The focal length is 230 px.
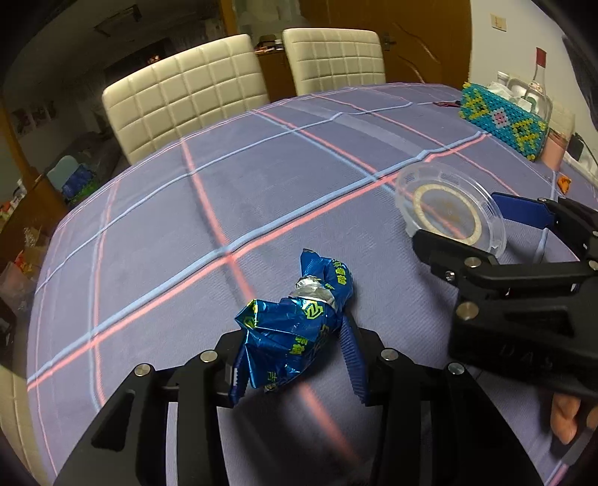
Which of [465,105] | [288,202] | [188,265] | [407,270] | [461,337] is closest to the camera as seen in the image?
[461,337]

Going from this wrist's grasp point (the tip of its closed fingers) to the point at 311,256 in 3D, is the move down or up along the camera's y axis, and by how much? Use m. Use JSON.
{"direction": "up", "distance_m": 0.033}

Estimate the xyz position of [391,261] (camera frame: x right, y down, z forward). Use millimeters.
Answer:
(62, 5, 147)

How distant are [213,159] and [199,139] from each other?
0.382 ft

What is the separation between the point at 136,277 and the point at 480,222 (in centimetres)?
27.7

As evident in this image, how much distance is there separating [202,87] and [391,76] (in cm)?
105.5

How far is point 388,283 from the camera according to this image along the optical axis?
0.137m

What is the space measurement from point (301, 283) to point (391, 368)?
6.0cm

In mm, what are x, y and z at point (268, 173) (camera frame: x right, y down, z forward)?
(-32, -85, 231)

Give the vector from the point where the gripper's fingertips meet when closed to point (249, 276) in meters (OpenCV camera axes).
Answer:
(-0.034, -0.019, 0.023)

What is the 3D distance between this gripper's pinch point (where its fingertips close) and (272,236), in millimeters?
67

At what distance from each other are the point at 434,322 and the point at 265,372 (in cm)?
10.0

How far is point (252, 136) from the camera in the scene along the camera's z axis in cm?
30.6

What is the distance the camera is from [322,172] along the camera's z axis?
0.220 meters

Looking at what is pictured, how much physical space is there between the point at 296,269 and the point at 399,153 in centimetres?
19.3

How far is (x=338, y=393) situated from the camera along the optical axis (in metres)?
0.101

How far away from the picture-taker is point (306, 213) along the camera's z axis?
185mm

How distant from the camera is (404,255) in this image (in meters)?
0.148

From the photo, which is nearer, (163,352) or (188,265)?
(163,352)

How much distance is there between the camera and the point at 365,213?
17.7 cm

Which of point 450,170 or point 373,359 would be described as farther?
point 450,170

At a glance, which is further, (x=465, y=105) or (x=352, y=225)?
(x=465, y=105)

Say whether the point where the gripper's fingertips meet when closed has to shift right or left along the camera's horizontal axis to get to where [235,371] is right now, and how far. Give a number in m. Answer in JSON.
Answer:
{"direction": "left", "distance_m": 0.021}

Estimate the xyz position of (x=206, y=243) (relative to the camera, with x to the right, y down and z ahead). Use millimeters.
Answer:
(-76, -9, 178)

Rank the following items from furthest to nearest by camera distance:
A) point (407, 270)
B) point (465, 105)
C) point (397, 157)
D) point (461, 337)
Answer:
1. point (465, 105)
2. point (397, 157)
3. point (407, 270)
4. point (461, 337)

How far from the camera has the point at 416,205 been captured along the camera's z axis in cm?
13.2

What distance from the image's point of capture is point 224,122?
38.3cm
